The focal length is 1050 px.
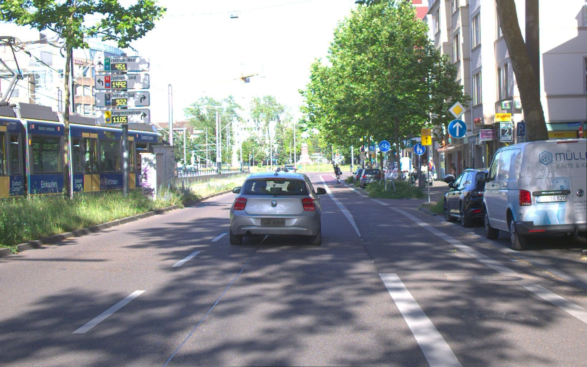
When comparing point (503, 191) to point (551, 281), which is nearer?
point (551, 281)

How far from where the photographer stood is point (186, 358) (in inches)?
325

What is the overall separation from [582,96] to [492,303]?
144ft

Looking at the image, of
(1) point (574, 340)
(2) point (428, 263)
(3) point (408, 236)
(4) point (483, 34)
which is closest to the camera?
(1) point (574, 340)

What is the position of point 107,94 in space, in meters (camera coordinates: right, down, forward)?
(-6.14, -2.80, 34.85)

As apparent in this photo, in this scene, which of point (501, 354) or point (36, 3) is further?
point (36, 3)

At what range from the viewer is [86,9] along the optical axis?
28356mm

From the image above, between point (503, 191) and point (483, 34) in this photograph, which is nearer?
point (503, 191)

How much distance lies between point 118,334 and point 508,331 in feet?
11.9

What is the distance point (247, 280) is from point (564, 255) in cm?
629

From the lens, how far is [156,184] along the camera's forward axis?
36.1 meters

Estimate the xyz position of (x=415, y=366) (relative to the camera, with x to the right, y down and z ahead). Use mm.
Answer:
(941, 1413, 7979)

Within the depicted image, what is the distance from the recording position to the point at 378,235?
75.1 ft

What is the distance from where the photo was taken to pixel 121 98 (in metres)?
34.9

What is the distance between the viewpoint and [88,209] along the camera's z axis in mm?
24932

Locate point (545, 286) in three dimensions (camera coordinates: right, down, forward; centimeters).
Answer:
(327, 137, 1347)

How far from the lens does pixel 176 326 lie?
32.4 ft

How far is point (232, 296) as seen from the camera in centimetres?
1223

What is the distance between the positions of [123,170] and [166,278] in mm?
26523

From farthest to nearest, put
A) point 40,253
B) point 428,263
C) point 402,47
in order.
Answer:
point 402,47 > point 40,253 > point 428,263

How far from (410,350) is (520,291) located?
183 inches

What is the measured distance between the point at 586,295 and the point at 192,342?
222 inches

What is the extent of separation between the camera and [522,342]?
9.07 metres
